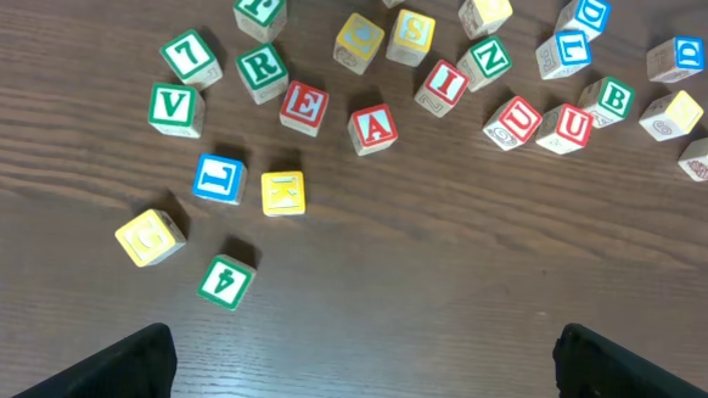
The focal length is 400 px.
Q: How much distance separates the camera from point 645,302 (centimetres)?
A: Point 645,302 sits about 35.5 cm away.
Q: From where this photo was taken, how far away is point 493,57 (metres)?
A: The depth is 0.326 m.
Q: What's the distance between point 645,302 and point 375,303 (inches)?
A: Approximately 10.0 in.
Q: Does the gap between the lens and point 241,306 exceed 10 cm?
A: Yep.
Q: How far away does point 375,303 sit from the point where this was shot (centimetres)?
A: 32.1 cm.
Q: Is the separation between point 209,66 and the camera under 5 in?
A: Nope.
